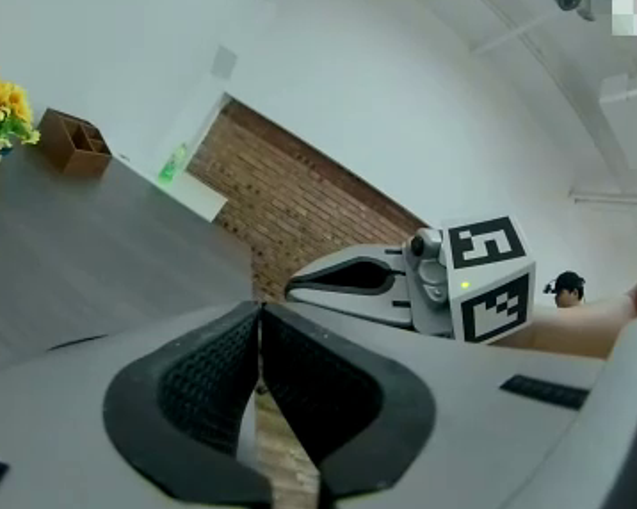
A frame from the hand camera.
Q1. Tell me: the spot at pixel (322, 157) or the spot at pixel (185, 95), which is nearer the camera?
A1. spot at pixel (185, 95)

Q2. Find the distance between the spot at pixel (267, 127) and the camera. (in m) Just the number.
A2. 1.88

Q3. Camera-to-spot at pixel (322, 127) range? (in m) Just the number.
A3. 1.84

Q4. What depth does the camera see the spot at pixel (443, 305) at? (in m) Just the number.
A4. 0.21

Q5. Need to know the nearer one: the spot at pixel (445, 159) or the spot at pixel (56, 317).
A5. spot at pixel (56, 317)

